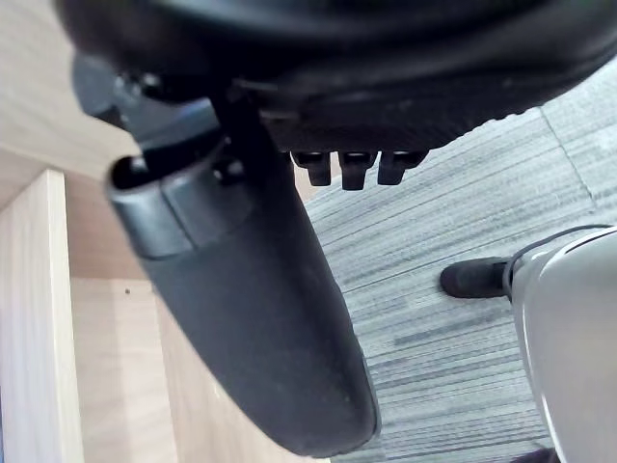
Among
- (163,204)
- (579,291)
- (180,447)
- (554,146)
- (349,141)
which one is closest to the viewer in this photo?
(163,204)

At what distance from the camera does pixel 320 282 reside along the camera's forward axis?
0.06 m

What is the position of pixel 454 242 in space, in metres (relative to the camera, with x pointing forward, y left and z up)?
(0.570, -0.276, -0.016)

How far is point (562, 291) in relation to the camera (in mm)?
185

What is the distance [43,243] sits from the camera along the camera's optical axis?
319 mm

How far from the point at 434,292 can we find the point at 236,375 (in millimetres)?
574

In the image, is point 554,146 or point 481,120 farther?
point 554,146

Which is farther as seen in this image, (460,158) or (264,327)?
(460,158)

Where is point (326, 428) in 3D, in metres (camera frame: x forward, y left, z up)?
(0.073, -0.003, -0.049)

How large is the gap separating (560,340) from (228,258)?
0.22m

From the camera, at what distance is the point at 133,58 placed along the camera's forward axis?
42 millimetres

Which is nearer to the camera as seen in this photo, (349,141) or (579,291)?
(349,141)

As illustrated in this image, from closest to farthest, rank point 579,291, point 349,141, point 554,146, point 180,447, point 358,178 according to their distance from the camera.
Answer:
point 349,141 → point 358,178 → point 579,291 → point 554,146 → point 180,447

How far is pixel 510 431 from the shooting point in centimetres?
48.6

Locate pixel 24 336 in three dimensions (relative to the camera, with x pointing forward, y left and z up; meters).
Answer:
(0.305, 0.310, -0.109)

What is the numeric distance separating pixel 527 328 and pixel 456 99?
214 mm

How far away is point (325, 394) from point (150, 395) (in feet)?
2.63

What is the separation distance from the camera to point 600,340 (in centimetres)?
16.0

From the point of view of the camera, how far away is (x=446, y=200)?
0.59m

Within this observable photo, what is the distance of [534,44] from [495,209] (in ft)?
1.94

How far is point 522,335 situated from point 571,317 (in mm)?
41

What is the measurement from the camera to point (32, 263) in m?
0.32

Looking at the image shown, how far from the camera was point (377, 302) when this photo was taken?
2.017 feet
